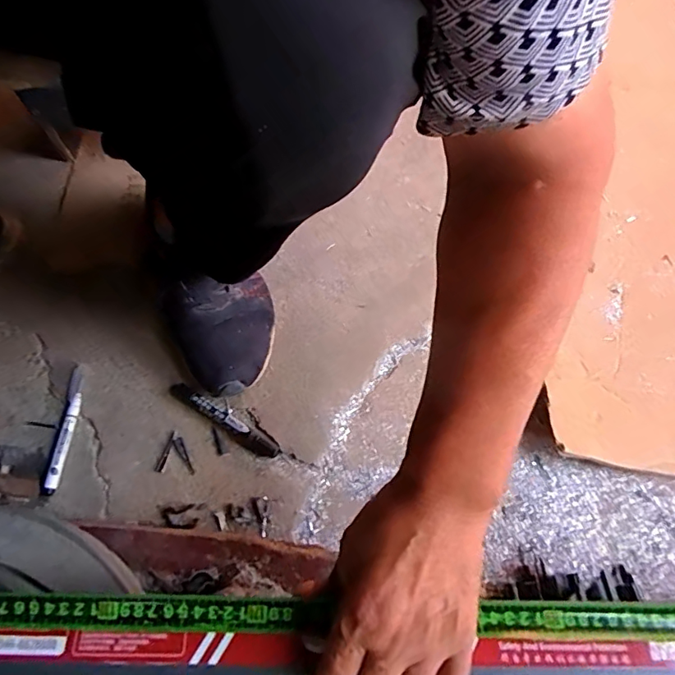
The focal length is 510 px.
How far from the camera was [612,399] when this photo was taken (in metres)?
0.544

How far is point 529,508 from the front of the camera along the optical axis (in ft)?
1.657

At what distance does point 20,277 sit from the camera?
61.5cm

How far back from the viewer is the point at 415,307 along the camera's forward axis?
0.604 metres

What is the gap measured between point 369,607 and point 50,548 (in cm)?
26.9

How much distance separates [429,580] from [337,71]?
0.916 feet

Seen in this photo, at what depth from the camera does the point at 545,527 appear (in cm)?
49.7

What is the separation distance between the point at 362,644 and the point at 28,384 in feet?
1.494

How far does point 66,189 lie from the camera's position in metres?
0.675

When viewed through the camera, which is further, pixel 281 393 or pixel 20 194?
pixel 20 194

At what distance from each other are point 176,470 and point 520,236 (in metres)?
0.401

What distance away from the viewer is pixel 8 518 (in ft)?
1.344

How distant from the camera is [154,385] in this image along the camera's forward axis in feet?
1.848

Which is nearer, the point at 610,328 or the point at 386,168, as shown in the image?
the point at 610,328

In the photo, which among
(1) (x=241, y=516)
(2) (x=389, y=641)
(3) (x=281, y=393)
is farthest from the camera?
(3) (x=281, y=393)

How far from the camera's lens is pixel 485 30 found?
0.190 m

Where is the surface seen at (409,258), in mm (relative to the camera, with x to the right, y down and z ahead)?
(89, -98, 631)

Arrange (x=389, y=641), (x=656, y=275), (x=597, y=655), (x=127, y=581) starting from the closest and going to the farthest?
(x=389, y=641) → (x=597, y=655) → (x=127, y=581) → (x=656, y=275)

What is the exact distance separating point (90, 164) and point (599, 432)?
0.707 metres

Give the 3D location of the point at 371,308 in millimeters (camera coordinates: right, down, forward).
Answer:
(40, -34, 600)

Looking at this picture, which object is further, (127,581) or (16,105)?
(16,105)

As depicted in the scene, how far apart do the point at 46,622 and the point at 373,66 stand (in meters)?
0.383

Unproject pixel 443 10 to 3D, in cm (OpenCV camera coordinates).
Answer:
(3.9, -12.0, 18.7)
